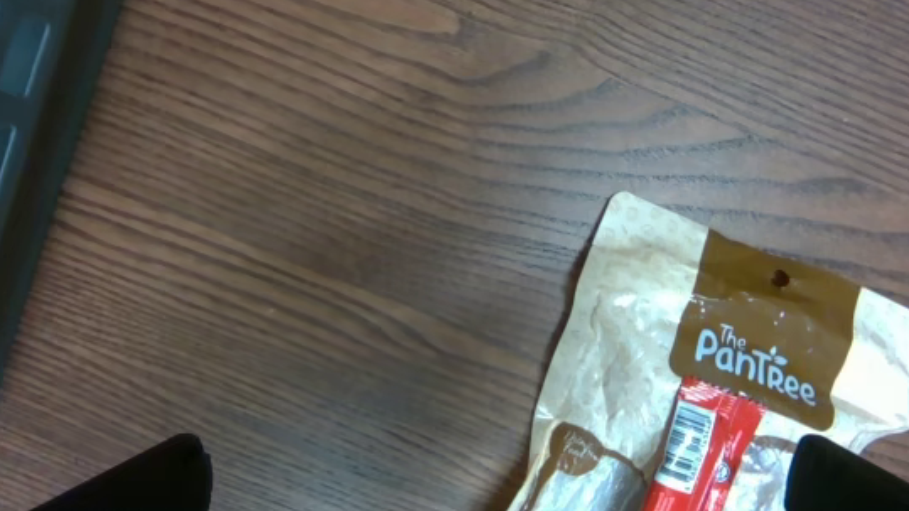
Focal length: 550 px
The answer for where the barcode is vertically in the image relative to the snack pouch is down.
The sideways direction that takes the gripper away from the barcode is left.
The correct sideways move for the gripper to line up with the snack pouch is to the right.
